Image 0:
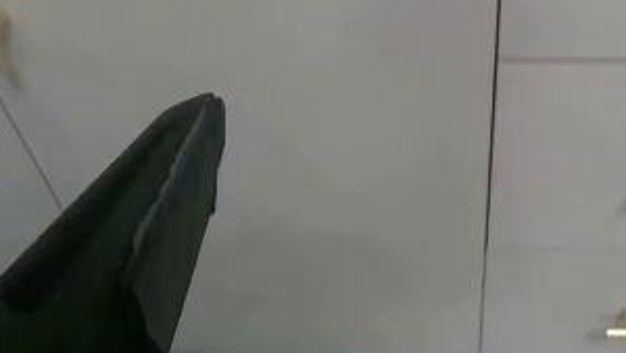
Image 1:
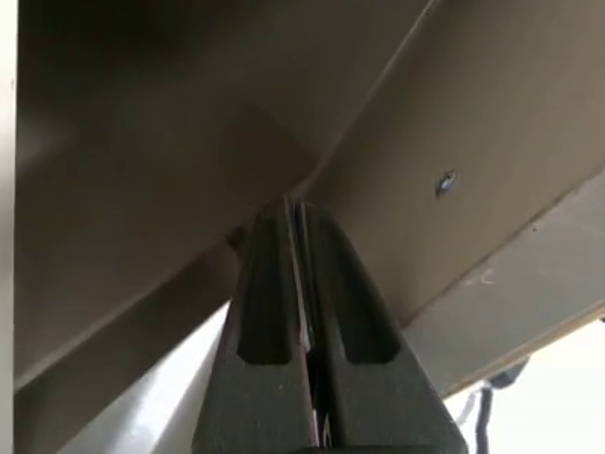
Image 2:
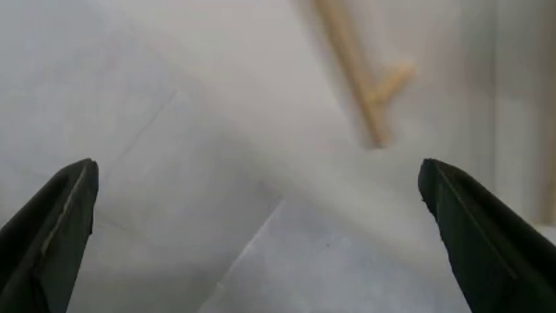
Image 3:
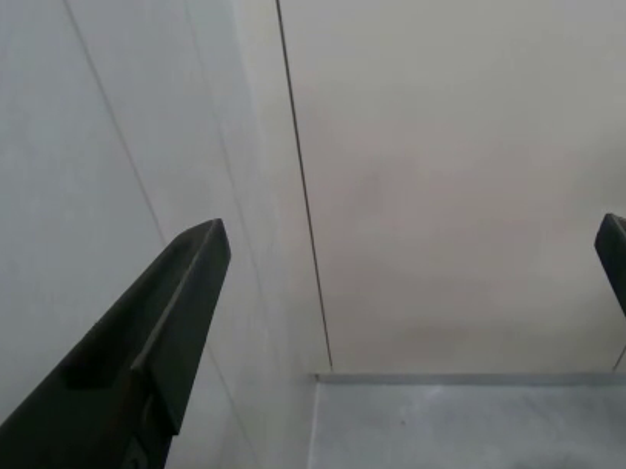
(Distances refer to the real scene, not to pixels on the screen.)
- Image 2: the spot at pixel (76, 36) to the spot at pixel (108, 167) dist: 17.7 cm
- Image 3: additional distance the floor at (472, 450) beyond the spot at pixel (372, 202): 19.7 cm
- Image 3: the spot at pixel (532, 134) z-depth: 42.5 cm
